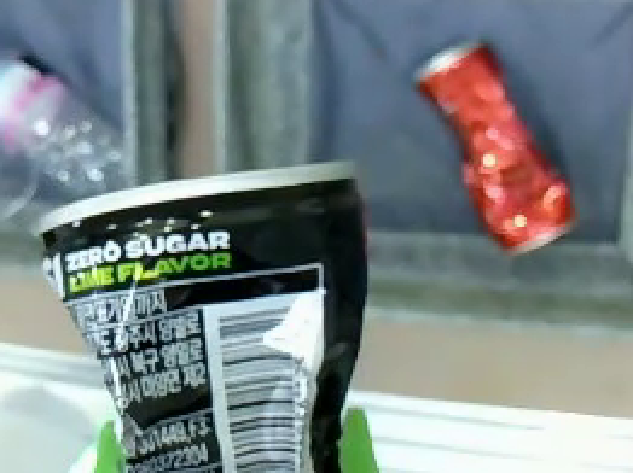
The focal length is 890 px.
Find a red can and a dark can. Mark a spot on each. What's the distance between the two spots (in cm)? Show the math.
Red can: pixel (520, 196), depth ~ 49.9 cm
Dark can: pixel (213, 293), depth ~ 11.0 cm
Difference across the image ~ 18.5 cm
Depth difference = 49.9 - 11.0 = 38.9 cm
Straight-line distance = sqrt(difference across the image**2 + depth difference**2) = sqrt(18.5**2 + 38.9**2) = 43.1 cm
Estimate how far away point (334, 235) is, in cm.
11.1
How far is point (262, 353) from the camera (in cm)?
11.3
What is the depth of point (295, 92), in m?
0.563
